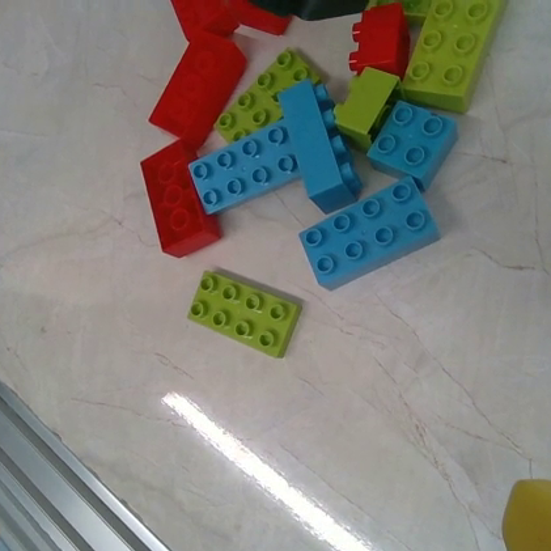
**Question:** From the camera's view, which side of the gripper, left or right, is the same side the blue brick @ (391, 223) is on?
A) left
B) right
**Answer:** B

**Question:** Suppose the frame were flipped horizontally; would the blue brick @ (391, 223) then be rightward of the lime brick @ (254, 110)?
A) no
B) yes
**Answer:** A

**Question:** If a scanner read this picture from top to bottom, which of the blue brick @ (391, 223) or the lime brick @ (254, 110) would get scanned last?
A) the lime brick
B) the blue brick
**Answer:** B

